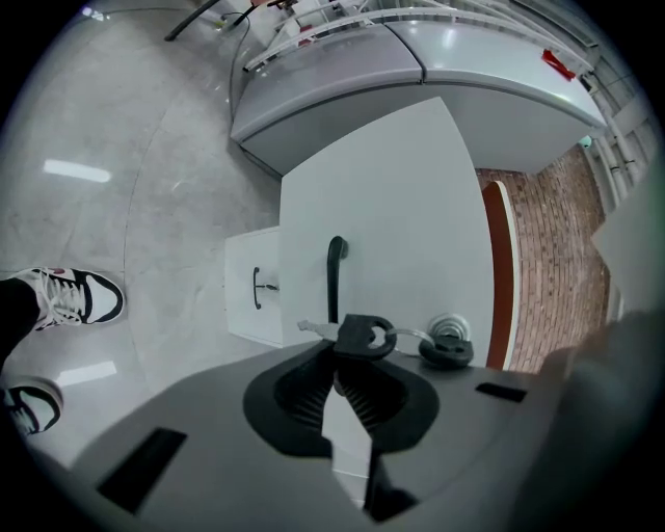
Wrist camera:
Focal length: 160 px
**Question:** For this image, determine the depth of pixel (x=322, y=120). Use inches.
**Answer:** About 15.7 in.

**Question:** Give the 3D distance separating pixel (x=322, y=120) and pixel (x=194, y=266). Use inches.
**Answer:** About 23.9 in.

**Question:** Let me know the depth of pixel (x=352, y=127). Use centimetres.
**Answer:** About 43.2 cm.

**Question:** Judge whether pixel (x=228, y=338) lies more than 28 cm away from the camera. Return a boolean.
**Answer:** True

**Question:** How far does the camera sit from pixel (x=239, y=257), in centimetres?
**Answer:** About 44.6 cm.

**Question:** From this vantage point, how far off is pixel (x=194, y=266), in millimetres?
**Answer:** About 382 mm.

